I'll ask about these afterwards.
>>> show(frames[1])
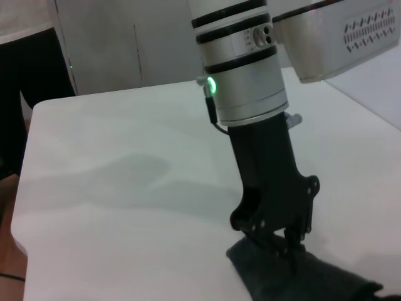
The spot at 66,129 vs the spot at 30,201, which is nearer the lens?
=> For the spot at 66,129 versus the spot at 30,201, closer to the camera is the spot at 30,201.
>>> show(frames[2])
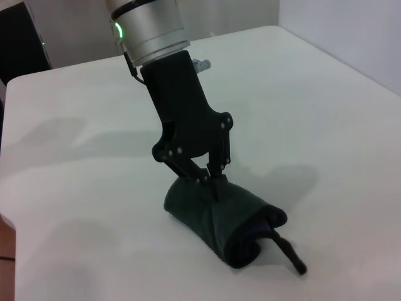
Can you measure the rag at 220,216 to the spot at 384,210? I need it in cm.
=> The 3D distance between the rag at 220,216 and the spot at 384,210 comes to 18.7 centimeters.
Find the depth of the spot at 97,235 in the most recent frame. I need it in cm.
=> The z-distance from the camera to the spot at 97,235 in the most recent frame is 41.4 centimeters.
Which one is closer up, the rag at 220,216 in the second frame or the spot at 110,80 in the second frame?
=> Of the rag at 220,216 in the second frame and the spot at 110,80 in the second frame, the lower depth value goes to the rag at 220,216 in the second frame.
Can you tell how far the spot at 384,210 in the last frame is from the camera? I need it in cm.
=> Measured from the camera, the spot at 384,210 in the last frame is 41.8 centimeters away.
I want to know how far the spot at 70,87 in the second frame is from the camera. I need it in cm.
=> The spot at 70,87 in the second frame has a depth from the camera of 69.1 centimeters.
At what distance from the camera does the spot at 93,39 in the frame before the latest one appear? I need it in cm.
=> The distance from the camera to the spot at 93,39 in the frame before the latest one is 166.9 centimeters.
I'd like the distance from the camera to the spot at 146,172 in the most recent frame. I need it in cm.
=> The camera sees the spot at 146,172 in the most recent frame at a depth of 49.3 centimeters.
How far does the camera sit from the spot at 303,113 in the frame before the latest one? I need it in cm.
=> The depth of the spot at 303,113 in the frame before the latest one is 68.1 centimeters.
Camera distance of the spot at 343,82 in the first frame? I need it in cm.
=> Along the camera's viewing axis, the spot at 343,82 in the first frame is 73.3 centimeters out.
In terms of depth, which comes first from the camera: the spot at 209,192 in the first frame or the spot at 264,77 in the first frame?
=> The spot at 209,192 in the first frame and the spot at 264,77 in the first frame differ in depth, and the closer of them is the spot at 264,77 in the first frame.
